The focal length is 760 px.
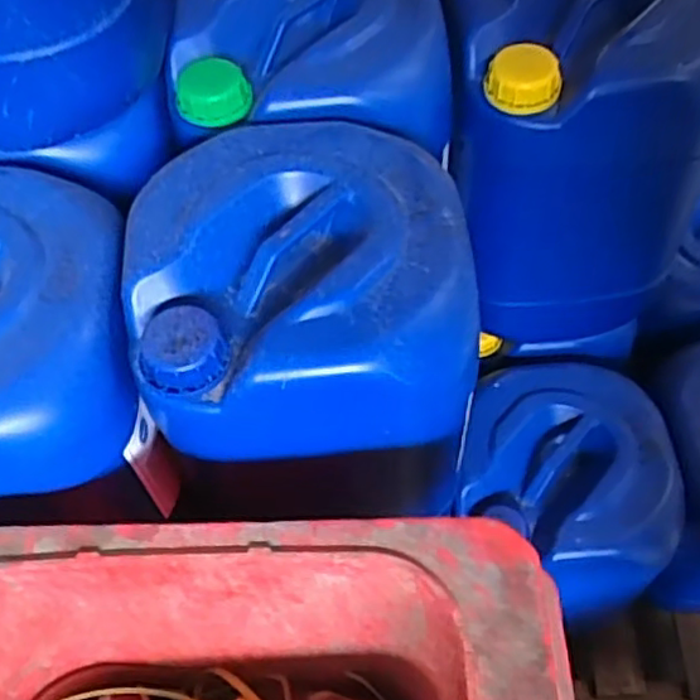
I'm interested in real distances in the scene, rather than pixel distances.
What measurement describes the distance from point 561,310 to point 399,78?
1.234ft

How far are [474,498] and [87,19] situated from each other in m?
0.668

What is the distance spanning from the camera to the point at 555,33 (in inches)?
31.41

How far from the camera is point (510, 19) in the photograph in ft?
2.660

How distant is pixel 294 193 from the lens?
2.211ft

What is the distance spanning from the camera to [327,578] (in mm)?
566

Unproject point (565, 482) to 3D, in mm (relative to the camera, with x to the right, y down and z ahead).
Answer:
(267, 164, 932)

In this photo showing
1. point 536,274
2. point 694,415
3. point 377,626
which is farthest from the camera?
point 694,415

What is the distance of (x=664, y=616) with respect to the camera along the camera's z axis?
1226 mm

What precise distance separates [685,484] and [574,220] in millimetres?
362

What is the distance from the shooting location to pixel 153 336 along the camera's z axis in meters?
0.583

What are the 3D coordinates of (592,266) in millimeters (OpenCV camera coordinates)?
(285, -97, 909)

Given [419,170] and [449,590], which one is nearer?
[449,590]

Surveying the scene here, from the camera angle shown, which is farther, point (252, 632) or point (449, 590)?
point (252, 632)

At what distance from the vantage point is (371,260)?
60.3 cm

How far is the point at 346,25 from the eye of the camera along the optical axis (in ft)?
2.635

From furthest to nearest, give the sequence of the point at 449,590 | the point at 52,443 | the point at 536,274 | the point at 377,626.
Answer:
the point at 536,274 > the point at 377,626 > the point at 52,443 > the point at 449,590

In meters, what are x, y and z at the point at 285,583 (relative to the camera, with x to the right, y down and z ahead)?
(-0.049, 0.179, 0.572)

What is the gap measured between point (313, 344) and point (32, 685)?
1.496ft

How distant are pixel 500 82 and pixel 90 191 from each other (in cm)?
39.6

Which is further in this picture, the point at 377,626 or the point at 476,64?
the point at 476,64

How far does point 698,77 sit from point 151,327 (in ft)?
1.860

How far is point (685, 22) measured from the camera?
2.528 ft
